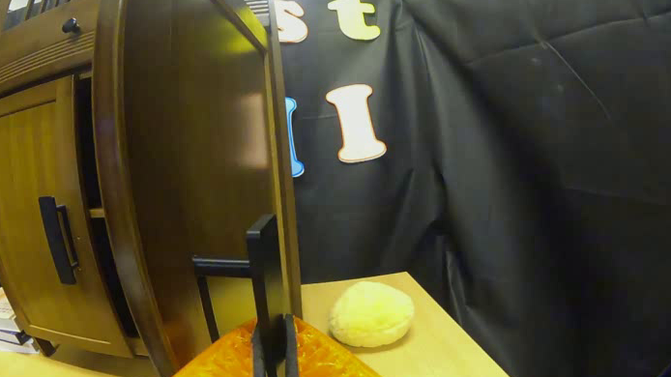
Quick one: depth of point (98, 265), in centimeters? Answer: Approximately 34.0cm.
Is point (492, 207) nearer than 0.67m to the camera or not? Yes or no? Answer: no
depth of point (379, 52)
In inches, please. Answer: Maybe 46.2in.
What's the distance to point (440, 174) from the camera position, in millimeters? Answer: I'd estimate 1096mm.
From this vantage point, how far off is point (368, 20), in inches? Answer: 46.1in.
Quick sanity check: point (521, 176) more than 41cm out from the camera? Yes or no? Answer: yes
